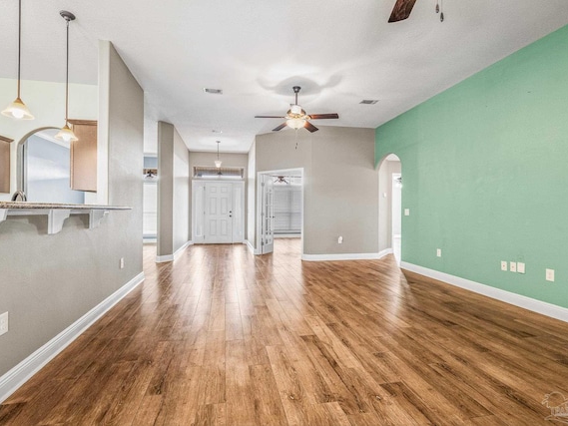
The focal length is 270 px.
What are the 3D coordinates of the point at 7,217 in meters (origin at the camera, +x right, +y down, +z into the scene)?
(-1.70, 0.03, 1.66)

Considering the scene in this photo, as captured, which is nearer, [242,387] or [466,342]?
[242,387]

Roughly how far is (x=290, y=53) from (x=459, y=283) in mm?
3938

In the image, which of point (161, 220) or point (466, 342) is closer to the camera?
point (466, 342)

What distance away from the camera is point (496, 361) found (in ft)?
6.65

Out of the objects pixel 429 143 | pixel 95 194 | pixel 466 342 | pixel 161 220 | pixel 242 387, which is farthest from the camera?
pixel 161 220

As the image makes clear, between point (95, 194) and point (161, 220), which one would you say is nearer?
point (95, 194)

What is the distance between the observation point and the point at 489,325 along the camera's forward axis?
8.83 feet

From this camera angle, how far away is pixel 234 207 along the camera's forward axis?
9.12 meters

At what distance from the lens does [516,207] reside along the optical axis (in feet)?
11.0

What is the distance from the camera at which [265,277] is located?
452 centimetres

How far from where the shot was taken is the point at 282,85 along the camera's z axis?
4171 mm

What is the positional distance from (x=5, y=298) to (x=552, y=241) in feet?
15.5

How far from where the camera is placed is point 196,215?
29.1 ft

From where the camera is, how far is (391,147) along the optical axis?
5.79m

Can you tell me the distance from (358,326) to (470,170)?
2892mm

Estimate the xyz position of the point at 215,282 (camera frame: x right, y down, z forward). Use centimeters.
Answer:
(-105, 106, 417)

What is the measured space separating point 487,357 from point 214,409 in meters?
1.99

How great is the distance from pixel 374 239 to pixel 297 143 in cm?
288

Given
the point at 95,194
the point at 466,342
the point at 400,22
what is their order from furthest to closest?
the point at 95,194
the point at 400,22
the point at 466,342

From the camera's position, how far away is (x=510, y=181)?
134 inches

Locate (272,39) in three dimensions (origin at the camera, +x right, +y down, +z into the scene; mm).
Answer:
(-136, -1931, 3050)

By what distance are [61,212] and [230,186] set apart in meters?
7.06
